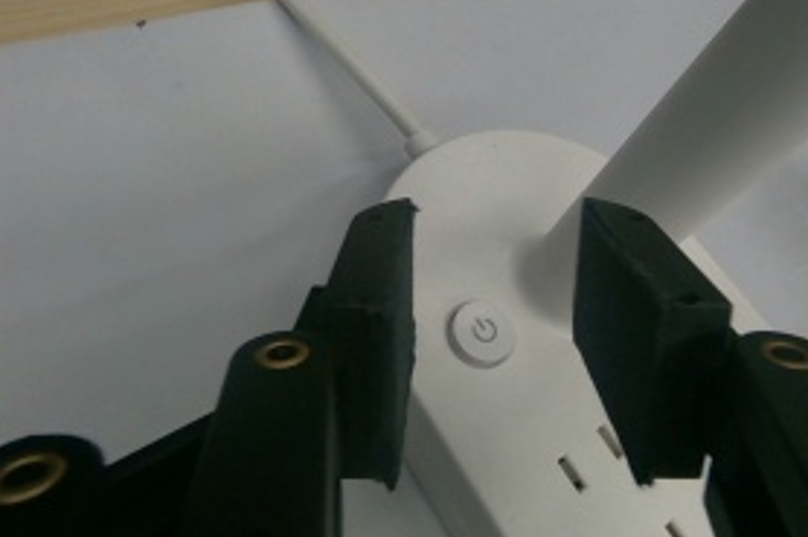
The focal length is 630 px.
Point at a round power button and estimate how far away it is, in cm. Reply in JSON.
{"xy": [478, 329], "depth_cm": 14.5}
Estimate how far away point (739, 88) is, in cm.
9.5
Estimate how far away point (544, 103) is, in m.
0.238
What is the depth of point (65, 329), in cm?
15.0
